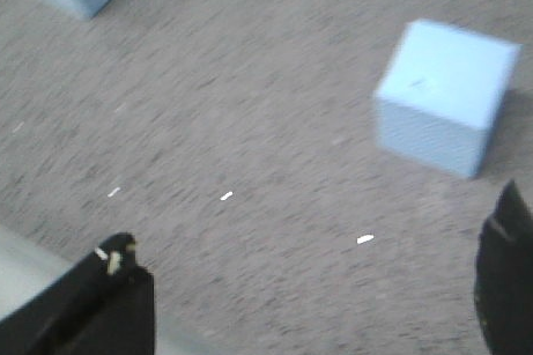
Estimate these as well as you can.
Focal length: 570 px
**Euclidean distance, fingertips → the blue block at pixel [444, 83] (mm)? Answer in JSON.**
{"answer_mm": 214}

